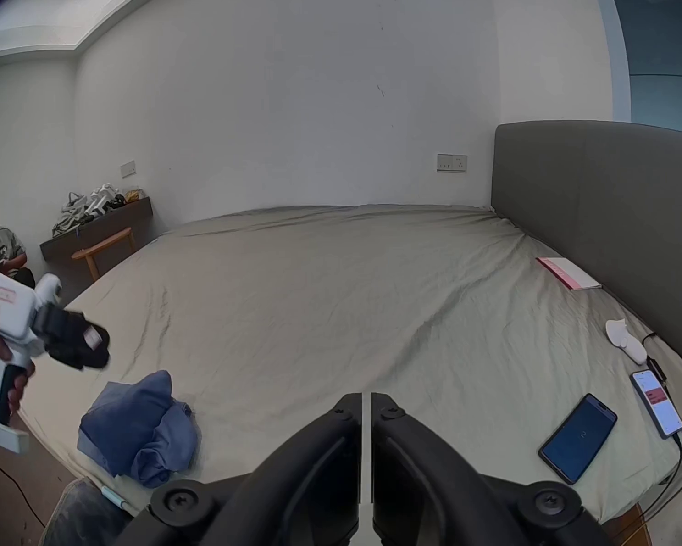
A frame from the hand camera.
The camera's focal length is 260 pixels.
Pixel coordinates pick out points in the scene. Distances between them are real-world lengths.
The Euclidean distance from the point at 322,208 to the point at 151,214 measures 1284 mm.
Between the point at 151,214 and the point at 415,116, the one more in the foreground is the point at 415,116.
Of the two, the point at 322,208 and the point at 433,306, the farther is the point at 322,208.
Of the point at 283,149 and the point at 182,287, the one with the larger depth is the point at 283,149.
